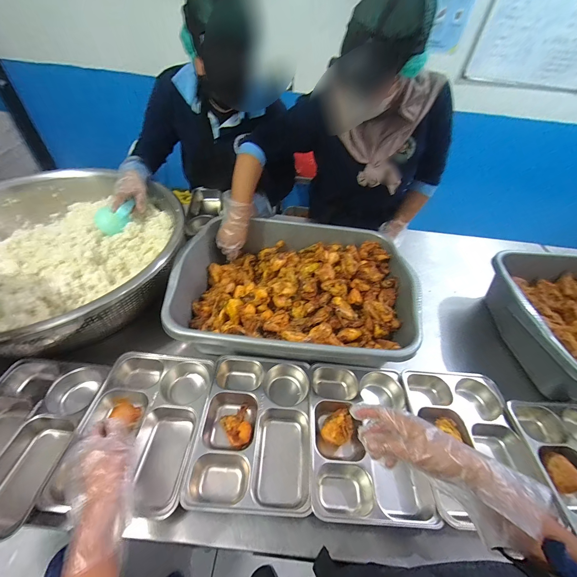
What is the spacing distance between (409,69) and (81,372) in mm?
987

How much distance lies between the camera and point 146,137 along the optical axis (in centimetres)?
93.3

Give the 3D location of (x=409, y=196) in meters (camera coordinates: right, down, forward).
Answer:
(0.435, -0.332, 0.975)

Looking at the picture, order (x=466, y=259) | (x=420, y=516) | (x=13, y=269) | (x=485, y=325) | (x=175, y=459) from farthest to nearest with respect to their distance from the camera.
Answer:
(x=466, y=259) > (x=485, y=325) > (x=13, y=269) > (x=175, y=459) > (x=420, y=516)

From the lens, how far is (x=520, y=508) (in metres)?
0.296

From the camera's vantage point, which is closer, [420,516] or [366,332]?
[420,516]

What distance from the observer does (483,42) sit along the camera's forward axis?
178.9 cm

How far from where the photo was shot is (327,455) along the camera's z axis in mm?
537

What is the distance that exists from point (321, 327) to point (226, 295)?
26.3cm

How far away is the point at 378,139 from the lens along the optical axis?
0.767 metres

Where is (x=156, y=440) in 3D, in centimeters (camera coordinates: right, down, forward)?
(-28.1, 32.5, 57.7)

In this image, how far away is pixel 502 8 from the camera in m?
1.639

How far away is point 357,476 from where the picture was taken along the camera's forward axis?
0.507 metres

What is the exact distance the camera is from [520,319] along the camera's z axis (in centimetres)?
68.4

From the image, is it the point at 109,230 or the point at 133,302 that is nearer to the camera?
the point at 133,302

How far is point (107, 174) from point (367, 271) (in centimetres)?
92.9

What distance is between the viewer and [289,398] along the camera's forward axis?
64.4 cm

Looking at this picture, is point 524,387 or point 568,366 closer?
point 568,366

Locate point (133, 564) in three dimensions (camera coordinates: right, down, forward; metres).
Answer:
(-0.509, 0.907, 0.888)

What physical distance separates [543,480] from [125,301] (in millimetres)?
942

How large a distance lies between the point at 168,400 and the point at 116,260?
1.371ft

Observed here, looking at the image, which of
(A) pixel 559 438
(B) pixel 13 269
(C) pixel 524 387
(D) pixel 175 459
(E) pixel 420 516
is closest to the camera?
(E) pixel 420 516

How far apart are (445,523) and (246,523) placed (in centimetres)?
32.8
